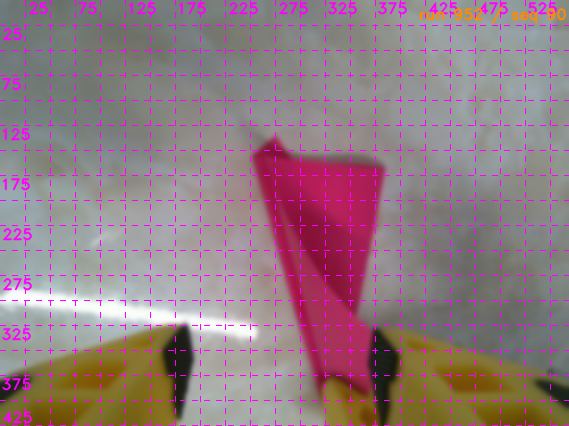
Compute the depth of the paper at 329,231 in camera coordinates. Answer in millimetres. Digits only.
191

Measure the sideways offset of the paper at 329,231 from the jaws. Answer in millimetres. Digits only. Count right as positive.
26

